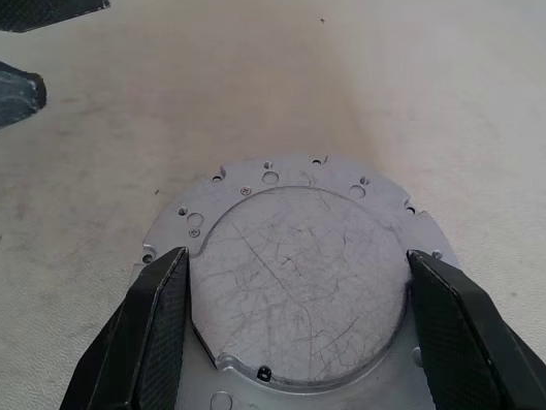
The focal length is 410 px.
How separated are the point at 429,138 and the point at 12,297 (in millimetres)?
183

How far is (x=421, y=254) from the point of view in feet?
0.335

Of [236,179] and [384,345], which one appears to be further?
[236,179]

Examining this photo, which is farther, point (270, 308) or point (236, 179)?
point (236, 179)

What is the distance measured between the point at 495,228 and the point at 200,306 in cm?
12.9

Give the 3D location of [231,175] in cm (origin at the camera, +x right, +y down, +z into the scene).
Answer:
(-1.2, -0.9, 11.9)

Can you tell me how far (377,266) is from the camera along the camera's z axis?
0.339ft

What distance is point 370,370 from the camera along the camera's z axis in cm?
9.1

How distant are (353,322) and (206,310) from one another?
0.034 metres

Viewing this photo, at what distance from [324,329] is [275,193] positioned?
0.040 metres

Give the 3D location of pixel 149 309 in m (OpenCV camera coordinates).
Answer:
(-0.023, 0.019, 0.074)

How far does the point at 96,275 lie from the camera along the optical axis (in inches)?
5.69

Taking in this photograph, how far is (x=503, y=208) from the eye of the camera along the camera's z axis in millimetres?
173

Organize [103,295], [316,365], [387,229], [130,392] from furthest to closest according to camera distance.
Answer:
[103,295] → [387,229] → [316,365] → [130,392]

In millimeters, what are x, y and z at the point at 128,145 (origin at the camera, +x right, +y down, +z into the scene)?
(-65, -27, 179)

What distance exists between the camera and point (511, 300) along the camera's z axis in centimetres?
15.1

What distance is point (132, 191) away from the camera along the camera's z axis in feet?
0.544

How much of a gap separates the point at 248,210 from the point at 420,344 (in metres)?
0.053

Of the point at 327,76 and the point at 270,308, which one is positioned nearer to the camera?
the point at 270,308

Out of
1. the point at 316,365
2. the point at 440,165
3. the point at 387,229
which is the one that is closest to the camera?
the point at 316,365

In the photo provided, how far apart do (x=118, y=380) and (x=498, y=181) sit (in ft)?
0.569

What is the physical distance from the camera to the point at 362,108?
19.9 centimetres

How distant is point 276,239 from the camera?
106mm
